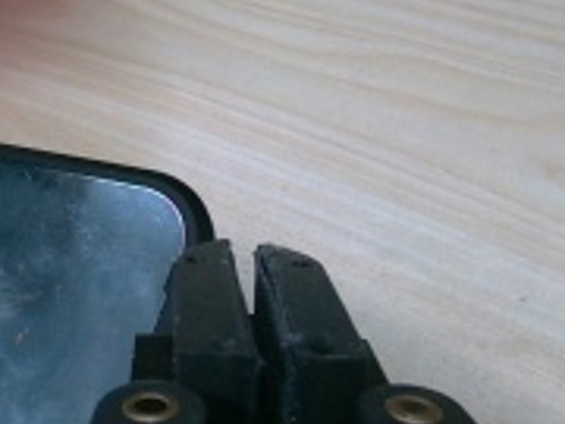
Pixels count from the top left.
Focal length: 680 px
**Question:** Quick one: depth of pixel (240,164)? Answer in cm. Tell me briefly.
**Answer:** 24.3 cm from the camera.

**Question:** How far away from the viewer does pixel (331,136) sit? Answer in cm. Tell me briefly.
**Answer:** Looks like 24.6 cm.

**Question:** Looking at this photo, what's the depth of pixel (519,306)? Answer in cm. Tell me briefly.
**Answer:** The camera is 20.9 cm from pixel (519,306).

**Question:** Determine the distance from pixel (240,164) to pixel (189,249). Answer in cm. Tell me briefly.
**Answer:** Straight line: 13.3 cm.

